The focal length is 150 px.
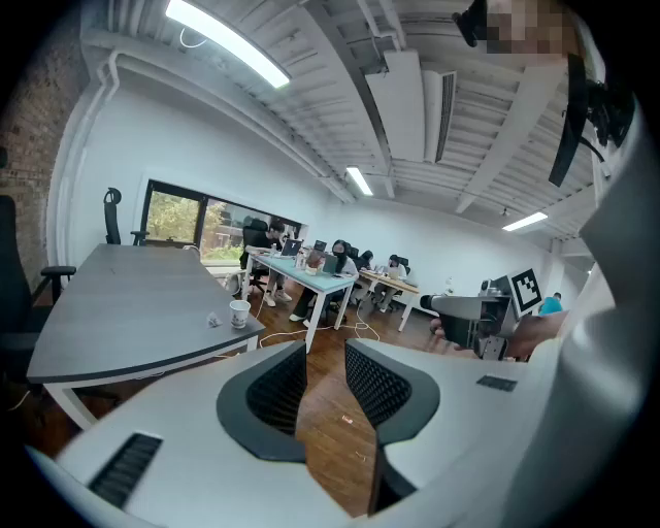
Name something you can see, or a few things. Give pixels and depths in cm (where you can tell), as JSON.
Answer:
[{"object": "scrap", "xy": [213, 320], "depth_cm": 49.1}, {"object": "table", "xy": [112, 308]}, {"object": "cup", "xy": [238, 314], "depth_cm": 49.1}]

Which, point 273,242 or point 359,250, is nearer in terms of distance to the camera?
point 273,242

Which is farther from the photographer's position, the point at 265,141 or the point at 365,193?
the point at 365,193

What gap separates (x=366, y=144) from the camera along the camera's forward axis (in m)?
2.266

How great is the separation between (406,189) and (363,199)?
120.5 centimetres

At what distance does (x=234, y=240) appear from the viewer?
104.57 inches

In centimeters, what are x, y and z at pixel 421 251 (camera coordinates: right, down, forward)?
(230.3, -27.6, 345.1)

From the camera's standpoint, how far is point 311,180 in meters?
3.614

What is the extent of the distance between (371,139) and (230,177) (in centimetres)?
217.1

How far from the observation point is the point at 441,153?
1.496m

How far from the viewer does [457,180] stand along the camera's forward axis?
226.9 cm

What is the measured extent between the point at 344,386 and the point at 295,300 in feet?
5.143

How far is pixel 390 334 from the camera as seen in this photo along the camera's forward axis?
2.157m

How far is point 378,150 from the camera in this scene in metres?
1.942

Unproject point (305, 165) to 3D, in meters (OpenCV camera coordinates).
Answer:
(-0.392, -1.816, 2.626)

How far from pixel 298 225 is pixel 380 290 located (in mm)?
2551

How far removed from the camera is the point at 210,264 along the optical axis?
7.804ft

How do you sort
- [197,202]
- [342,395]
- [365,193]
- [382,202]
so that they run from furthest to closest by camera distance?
1. [382,202]
2. [365,193]
3. [197,202]
4. [342,395]
